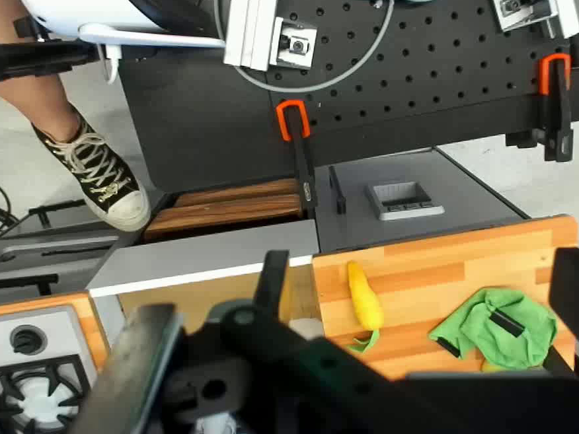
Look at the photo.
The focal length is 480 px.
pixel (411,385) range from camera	8 cm
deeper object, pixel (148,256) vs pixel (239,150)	pixel (148,256)
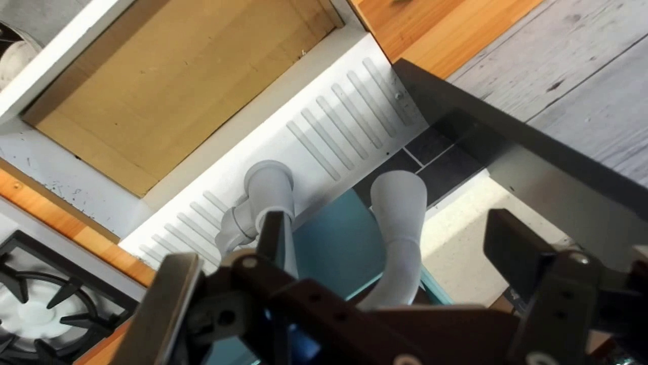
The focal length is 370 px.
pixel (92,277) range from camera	37 cm
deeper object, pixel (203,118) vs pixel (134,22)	pixel (203,118)
